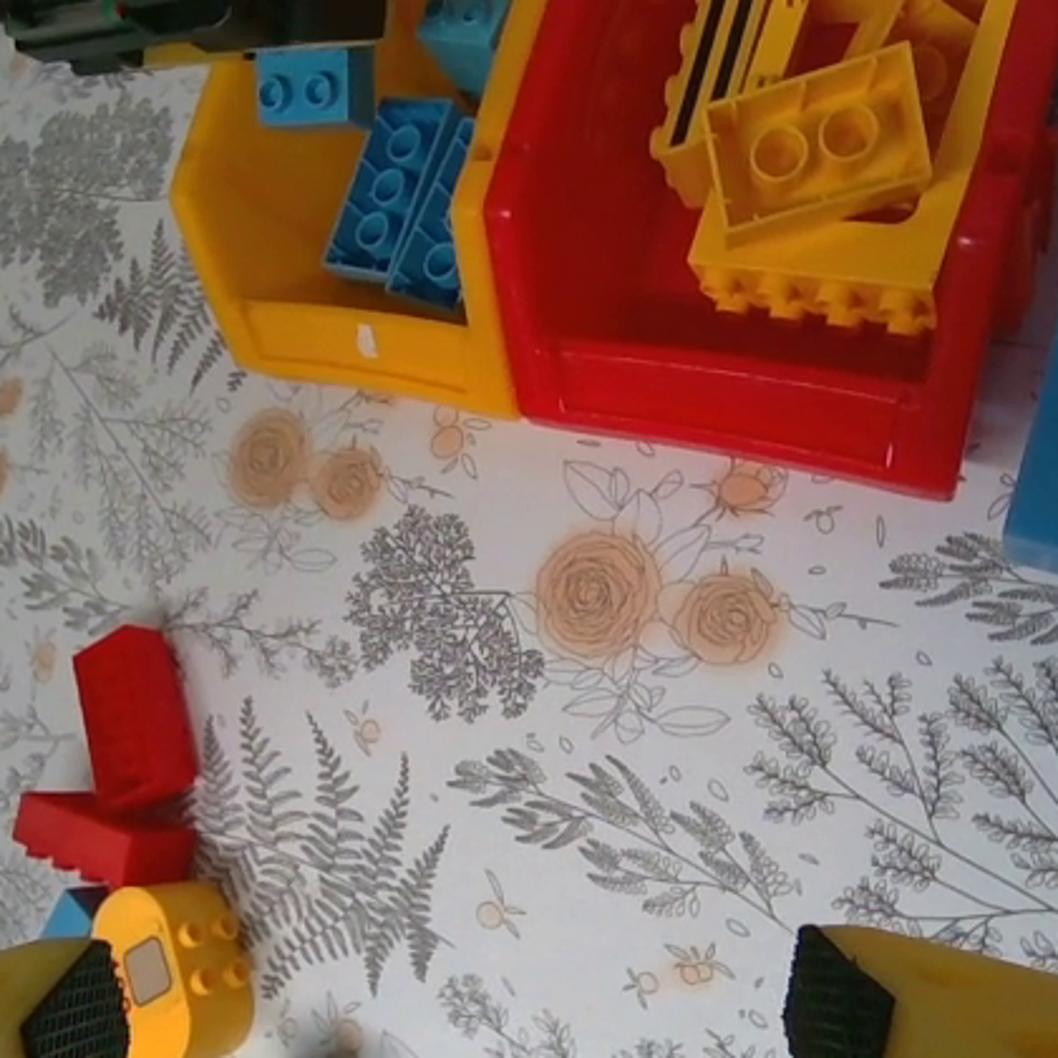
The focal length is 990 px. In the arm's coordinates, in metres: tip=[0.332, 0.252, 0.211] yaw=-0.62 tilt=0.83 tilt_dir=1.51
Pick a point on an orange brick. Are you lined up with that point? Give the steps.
Orange brick: pixel (172, 971)
Where the gripper would land if lowered straight down: (825, 886)
Offset right in the picture ≈ -0.203 m
Offset up in the picture ≈ -0.026 m
Picture right, in the arm's axes = (cos(yaw), sin(yaw)) = (cos(-0.62), sin(-0.62)) = (0.814, -0.581)
Picture up, in the arm's axes = (-sin(yaw), cos(yaw)) = (0.581, 0.814)
Move = offset right × picture right + offset up × picture up = -0.203 × (0.814, -0.581) + (-0.026) × (0.581, 0.814) = (-0.180, 0.097) m
New position = tip + move = (0.332, 0.252) + (-0.180, 0.097) = (0.152, 0.349) m
Length of the move = √((-0.180)² + 0.097²) = 0.204 m
Lined up (within 0.02 m)? 0.204 ≥ 0.02, so no
